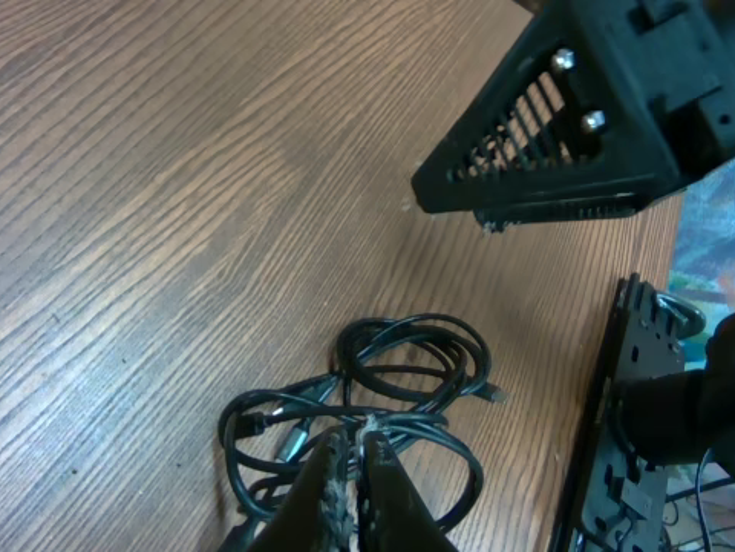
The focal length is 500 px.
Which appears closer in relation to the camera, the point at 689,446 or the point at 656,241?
the point at 689,446

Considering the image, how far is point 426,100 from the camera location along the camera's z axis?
473 mm

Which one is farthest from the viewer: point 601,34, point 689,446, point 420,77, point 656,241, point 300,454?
point 656,241

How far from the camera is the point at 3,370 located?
0.255 m

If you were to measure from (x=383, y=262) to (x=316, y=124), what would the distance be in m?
0.127

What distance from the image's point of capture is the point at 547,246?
0.468 meters

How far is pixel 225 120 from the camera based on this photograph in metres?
0.370

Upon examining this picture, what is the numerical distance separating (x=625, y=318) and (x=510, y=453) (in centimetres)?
17.2

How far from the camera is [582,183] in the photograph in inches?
6.04

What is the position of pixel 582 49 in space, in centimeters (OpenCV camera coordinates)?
(6.4, -6.7, 14.7)

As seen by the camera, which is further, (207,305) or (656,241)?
(656,241)

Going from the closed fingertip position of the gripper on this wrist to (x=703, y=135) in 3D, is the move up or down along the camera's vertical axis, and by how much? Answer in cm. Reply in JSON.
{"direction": "up", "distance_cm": 7.6}

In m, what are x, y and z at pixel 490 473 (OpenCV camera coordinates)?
(0.088, 0.140, 0.354)

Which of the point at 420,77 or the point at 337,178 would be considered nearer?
the point at 337,178

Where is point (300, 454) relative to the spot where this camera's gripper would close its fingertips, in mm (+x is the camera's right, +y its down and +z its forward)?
(-38, 74, 205)

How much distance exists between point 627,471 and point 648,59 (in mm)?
328

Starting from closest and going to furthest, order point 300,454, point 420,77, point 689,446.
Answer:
point 300,454, point 689,446, point 420,77

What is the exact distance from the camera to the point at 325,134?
40.5 cm

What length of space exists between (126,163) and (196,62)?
108 millimetres

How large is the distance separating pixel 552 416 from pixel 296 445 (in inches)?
8.40

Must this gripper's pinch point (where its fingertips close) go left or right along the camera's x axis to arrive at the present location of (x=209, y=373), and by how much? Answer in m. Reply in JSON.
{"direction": "left", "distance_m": 0.093}

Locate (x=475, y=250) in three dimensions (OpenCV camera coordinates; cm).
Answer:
(9.2, -2.2, 42.7)

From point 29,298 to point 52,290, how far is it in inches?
0.46

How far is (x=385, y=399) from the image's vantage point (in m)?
0.341

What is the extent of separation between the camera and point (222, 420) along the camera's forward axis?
0.290 meters

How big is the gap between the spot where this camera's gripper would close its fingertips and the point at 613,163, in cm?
11.2

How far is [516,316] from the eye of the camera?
1.375ft
